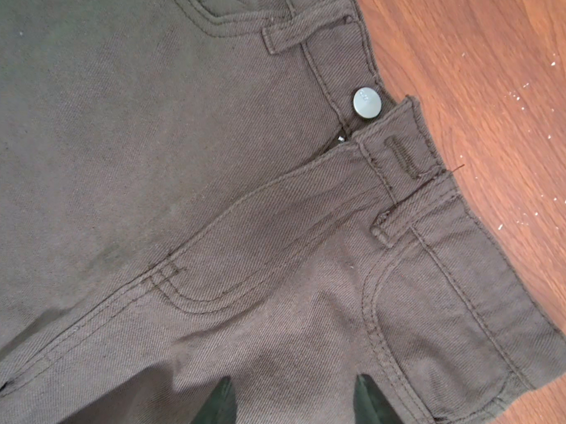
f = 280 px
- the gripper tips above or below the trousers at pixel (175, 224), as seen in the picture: Below
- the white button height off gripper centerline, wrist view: 3.2 inches up
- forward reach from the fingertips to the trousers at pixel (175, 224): 3.5 inches
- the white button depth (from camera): 6.3 inches
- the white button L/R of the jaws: Right
